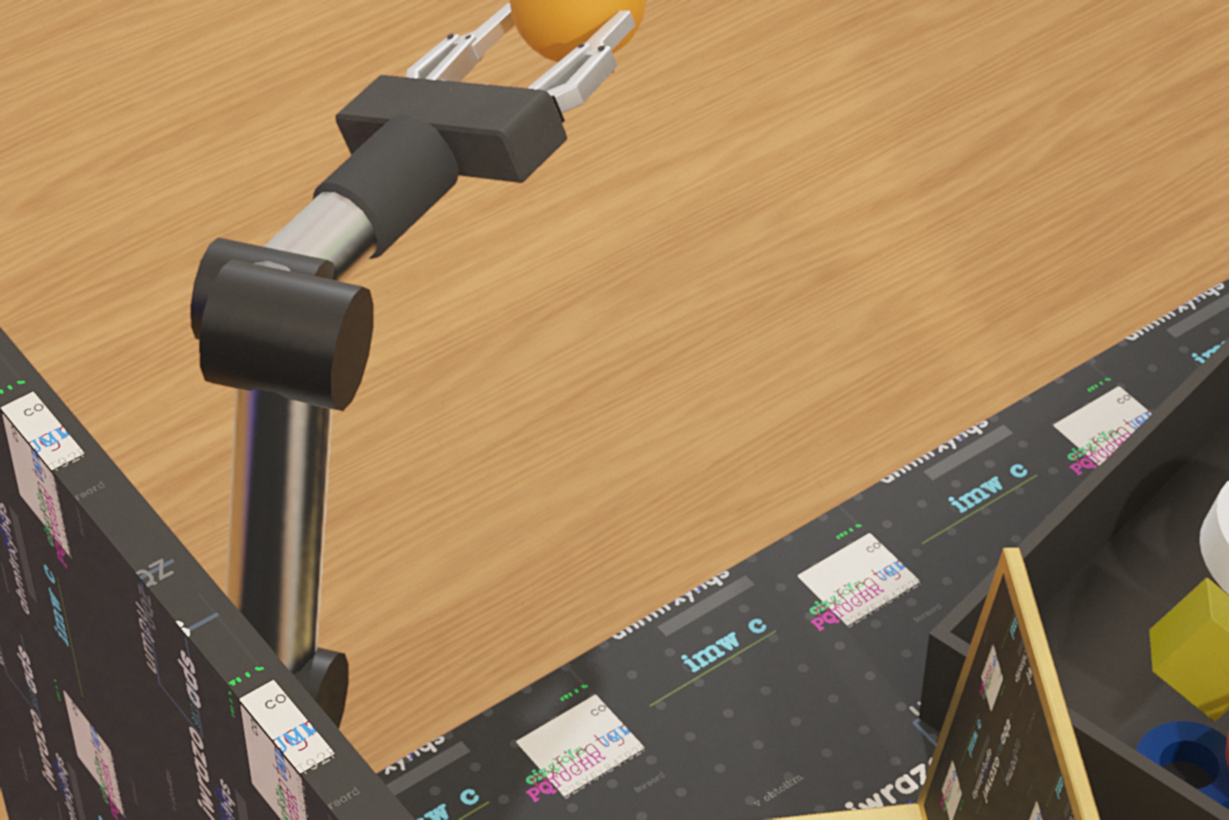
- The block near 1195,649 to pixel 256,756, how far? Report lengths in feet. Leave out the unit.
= 2.2
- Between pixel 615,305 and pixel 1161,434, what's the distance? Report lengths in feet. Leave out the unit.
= 4.6
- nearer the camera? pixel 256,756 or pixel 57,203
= pixel 256,756
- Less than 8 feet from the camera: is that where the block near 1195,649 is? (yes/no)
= Yes.
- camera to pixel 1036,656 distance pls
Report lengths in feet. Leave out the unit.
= 4.5
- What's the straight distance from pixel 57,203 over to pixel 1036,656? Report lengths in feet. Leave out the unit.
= 6.5
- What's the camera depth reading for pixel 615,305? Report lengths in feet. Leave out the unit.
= 10.0
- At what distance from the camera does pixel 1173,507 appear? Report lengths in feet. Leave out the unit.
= 5.6
